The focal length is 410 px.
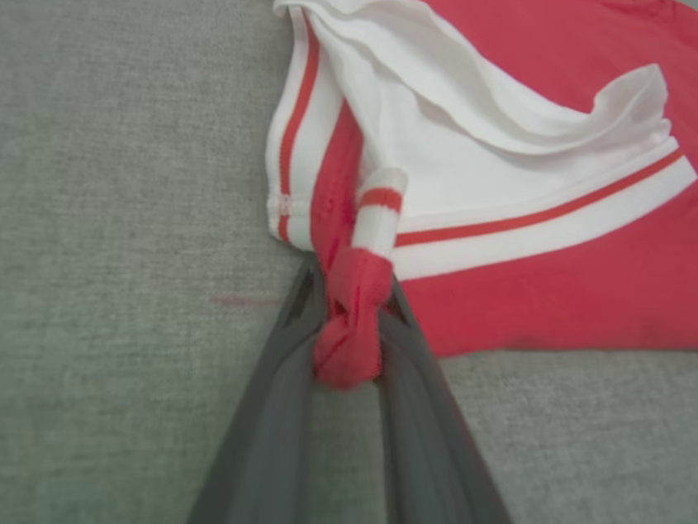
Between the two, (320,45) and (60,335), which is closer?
(60,335)

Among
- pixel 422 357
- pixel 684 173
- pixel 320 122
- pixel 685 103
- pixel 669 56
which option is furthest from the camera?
pixel 669 56

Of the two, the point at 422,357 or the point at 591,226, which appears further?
the point at 591,226

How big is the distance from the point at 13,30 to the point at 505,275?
0.571 feet

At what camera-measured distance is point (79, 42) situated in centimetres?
12.6

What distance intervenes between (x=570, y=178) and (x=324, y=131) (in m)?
0.08

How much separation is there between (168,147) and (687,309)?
0.559 feet

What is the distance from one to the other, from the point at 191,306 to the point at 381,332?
0.05 meters

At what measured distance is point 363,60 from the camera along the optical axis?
11.9 cm

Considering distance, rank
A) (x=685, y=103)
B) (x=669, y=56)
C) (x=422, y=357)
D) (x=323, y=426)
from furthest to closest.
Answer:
(x=669, y=56) > (x=685, y=103) > (x=323, y=426) > (x=422, y=357)

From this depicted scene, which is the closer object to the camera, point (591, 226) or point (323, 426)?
point (323, 426)

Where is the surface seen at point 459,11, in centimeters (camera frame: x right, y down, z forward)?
(5.1, -11.5, 17.6)

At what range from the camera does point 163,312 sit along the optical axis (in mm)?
96

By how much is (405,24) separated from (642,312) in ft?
0.39

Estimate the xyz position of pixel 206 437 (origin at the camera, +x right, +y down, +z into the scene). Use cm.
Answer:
(-3.0, 3.8, 8.8)

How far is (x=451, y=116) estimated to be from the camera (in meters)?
0.12

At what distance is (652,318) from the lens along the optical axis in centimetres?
12.3

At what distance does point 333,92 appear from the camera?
119 mm

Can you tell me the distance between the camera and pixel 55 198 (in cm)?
10.2

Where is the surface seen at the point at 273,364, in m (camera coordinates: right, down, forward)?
(-0.013, 0.018, 0.071)

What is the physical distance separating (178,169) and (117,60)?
49mm

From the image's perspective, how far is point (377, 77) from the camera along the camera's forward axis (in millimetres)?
120

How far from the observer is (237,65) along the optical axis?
13.6cm
